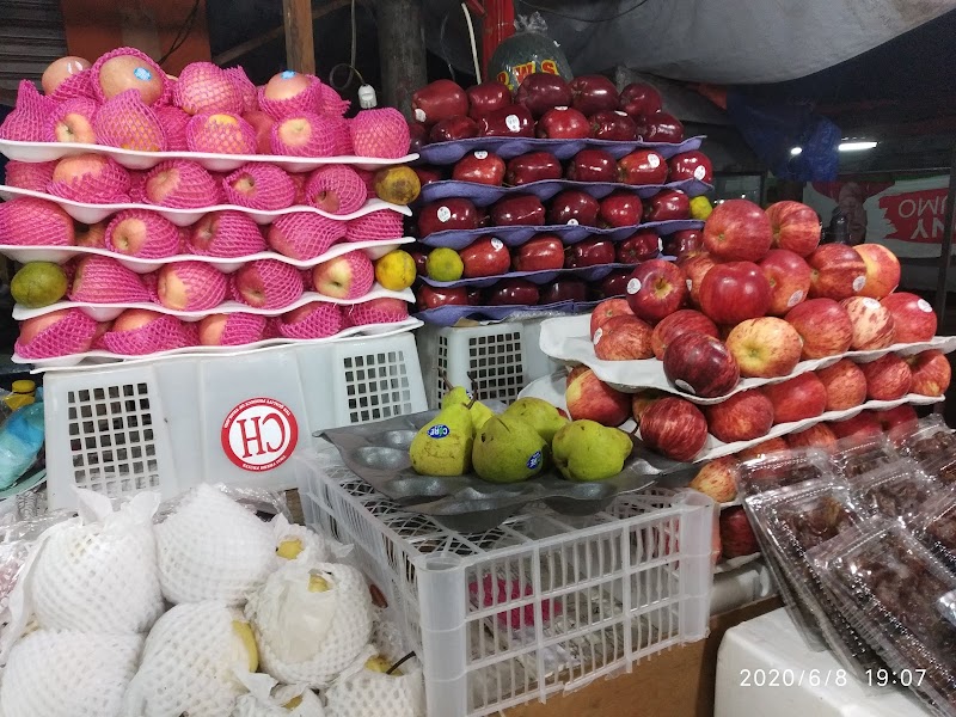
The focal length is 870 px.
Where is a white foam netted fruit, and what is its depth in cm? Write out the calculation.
Position in the image: (99, 570)
Endpoints: (59, 629), (154, 494)
Size in the image = √((154 - 59)² + (629 - 494)²) = 165 px
True size ≈ 12.8 cm
Distance from the camera = focal length × true size / size in the image = 870 × 12.8 / 165 = 67.5 cm
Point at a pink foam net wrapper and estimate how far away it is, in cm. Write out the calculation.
Position in the image: (148, 337)
Endpoints: (103, 344), (185, 331)
Size in the image = √((185 - 103)² + (344 - 331)²) = 83 px
True size ≈ 8.4 cm
Distance from the camera = focal length × true size / size in the image = 870 × 8.4 / 83 = 88.0 cm
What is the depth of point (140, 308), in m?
0.88
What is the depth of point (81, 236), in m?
0.88
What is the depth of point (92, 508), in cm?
71.1
